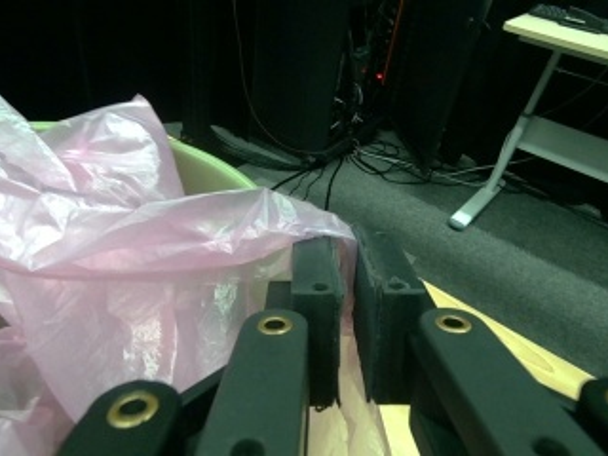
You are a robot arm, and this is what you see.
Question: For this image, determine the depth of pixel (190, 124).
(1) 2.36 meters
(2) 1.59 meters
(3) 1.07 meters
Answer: 2

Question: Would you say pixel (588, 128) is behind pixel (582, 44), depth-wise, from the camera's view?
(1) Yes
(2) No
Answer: 1

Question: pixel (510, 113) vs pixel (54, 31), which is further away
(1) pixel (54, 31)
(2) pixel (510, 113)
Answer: 2

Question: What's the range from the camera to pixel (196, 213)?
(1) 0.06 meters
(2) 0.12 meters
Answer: 2

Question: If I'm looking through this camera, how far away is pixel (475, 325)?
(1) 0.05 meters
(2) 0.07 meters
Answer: 2

